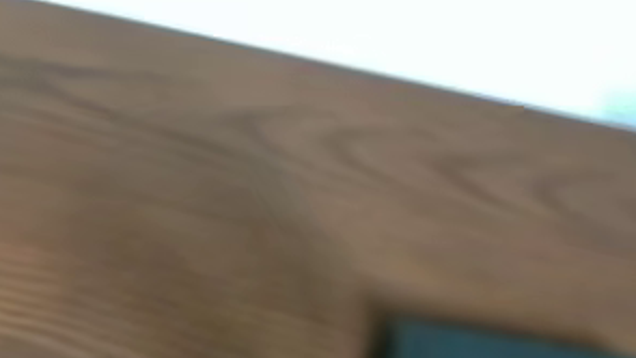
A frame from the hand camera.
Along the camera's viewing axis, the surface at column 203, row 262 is 56.5 centimeters out.
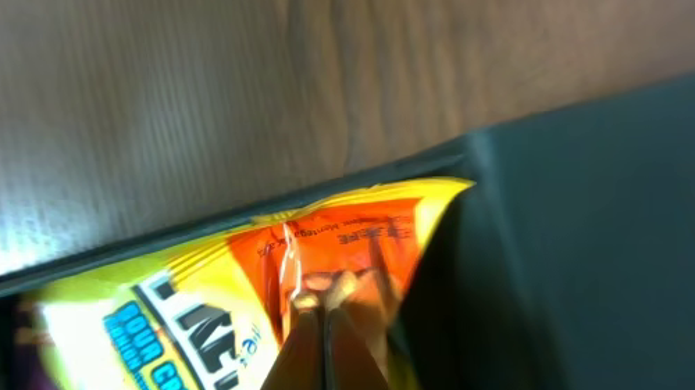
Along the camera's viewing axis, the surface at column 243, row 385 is 15.4 centimeters out.
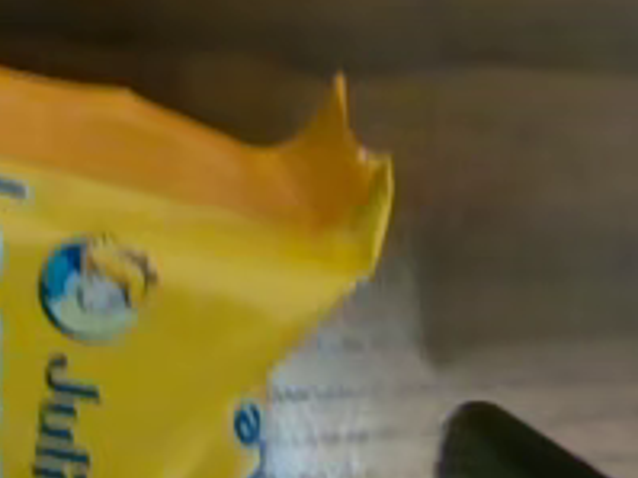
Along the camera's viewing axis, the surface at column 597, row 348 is 11.9 centimeters out.
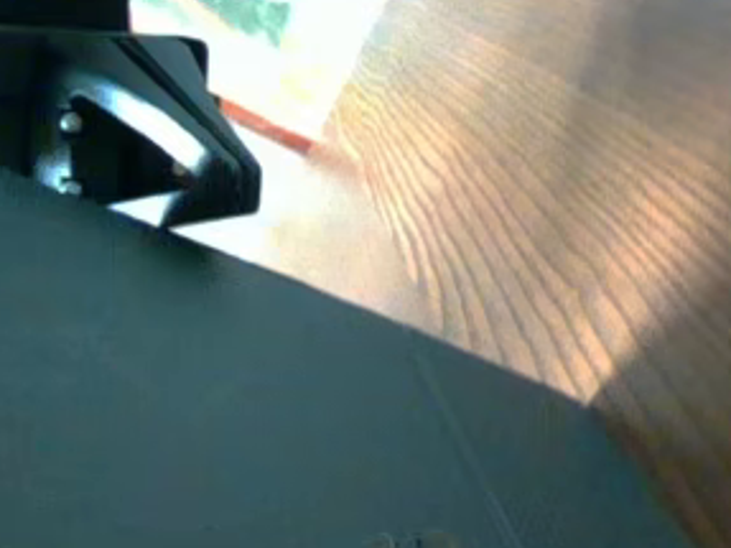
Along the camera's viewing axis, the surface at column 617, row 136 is 34.9 centimeters out.
